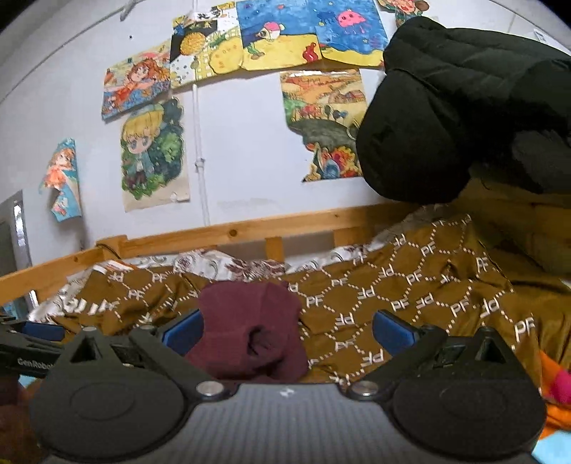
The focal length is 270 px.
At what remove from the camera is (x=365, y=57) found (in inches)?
26.80

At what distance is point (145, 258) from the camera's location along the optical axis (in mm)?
644

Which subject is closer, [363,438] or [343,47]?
[363,438]

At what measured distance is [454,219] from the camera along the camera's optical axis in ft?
1.57

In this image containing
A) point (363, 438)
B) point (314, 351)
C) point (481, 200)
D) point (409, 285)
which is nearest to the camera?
point (363, 438)

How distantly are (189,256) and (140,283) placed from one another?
200mm

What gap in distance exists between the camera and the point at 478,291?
0.33 meters

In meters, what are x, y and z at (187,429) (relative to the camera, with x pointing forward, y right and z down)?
(0.041, -0.020, 0.036)

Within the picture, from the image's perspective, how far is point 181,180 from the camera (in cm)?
76.9

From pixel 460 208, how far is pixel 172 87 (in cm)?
96.4

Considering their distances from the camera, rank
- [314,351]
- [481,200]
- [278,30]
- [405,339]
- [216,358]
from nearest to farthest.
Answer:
1. [405,339]
2. [216,358]
3. [314,351]
4. [481,200]
5. [278,30]

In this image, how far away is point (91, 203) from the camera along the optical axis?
0.78m

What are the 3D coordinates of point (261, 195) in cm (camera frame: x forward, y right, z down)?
(77.6, -8.1, -16.0)

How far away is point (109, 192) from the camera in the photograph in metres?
0.78

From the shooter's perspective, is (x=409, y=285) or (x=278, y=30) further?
(x=278, y=30)

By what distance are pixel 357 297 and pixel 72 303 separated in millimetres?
600

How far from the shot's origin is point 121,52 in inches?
26.63

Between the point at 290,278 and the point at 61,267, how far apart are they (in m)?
0.63

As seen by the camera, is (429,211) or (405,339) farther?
(429,211)

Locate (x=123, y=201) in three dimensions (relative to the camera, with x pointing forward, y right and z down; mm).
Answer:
(780, -575, -165)

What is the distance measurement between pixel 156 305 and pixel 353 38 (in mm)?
979

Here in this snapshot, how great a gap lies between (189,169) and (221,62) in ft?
1.24

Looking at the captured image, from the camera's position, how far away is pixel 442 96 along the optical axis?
0.37 metres
